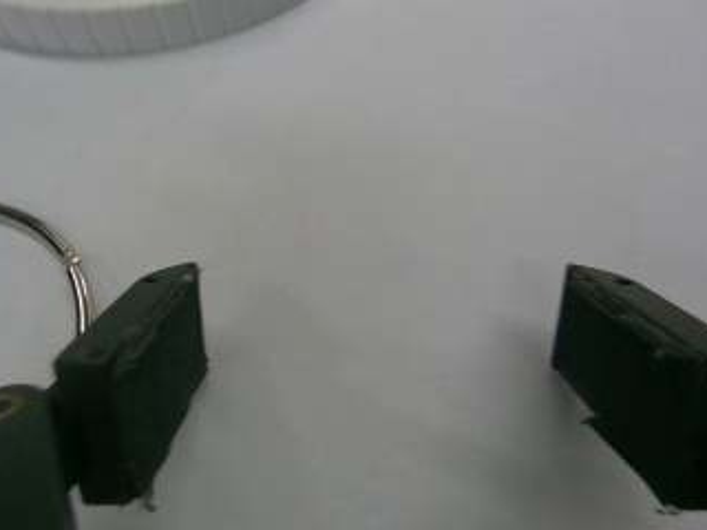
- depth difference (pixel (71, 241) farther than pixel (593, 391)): 4 centimetres
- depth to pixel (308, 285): 12 centimetres
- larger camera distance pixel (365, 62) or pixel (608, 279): pixel (365, 62)
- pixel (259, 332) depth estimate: 11 centimetres
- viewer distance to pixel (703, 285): 12 centimetres
